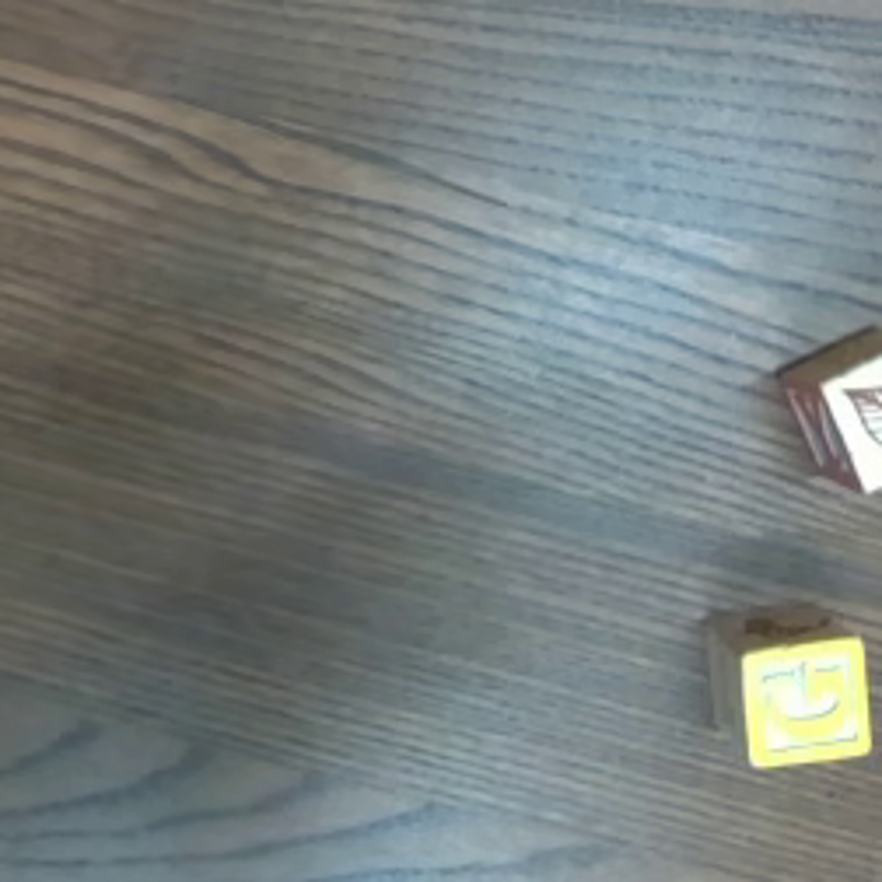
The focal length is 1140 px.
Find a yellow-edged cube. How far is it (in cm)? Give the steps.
Location: (789, 673)
Endpoints: (715, 693), (865, 681)
Size in pixels = √((865 - 715)² + (693 - 681)²) = 150 px
Actual size ≈ 3.5 cm
Distance = focal length × actual size / size in pixels = 1140 × 3.5 / 150 = 26.6 cm
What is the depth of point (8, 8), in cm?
28.6
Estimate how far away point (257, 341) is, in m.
0.294
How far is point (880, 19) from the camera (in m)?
0.291
